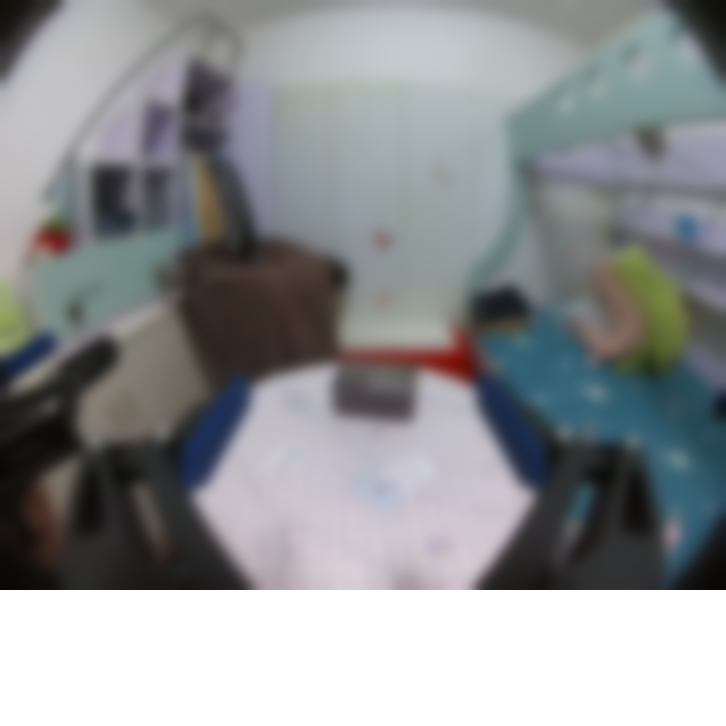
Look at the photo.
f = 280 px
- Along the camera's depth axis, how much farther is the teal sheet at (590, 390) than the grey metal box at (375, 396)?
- 34.0cm
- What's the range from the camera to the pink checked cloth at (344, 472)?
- 34.3cm
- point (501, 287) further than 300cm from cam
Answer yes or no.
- no
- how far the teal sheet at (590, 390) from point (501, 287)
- 86.7cm
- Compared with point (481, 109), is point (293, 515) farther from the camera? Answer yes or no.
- no
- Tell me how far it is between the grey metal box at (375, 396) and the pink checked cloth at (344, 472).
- 13.8cm
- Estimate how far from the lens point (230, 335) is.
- 94.0cm
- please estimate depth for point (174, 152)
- 90.3cm
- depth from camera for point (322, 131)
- 137.4cm
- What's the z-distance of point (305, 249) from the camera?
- 123.6cm
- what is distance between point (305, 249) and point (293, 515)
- 109.8cm
